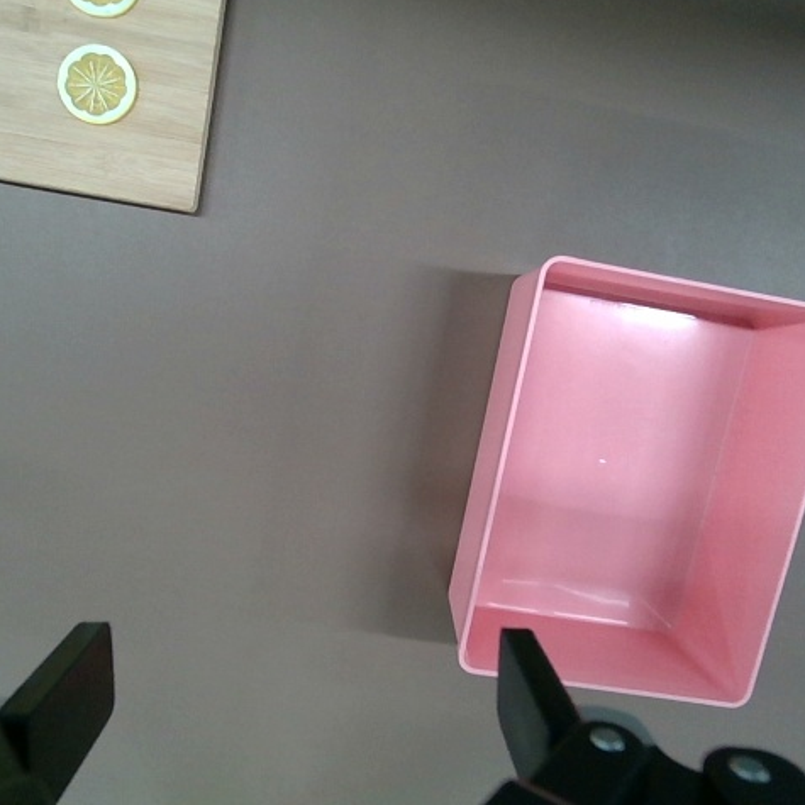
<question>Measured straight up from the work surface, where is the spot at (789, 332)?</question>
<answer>41 mm.</answer>
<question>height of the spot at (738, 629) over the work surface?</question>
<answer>76 mm.</answer>
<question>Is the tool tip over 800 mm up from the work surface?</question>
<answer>No.</answer>
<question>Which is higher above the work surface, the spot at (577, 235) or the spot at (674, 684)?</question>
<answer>The spot at (674, 684).</answer>
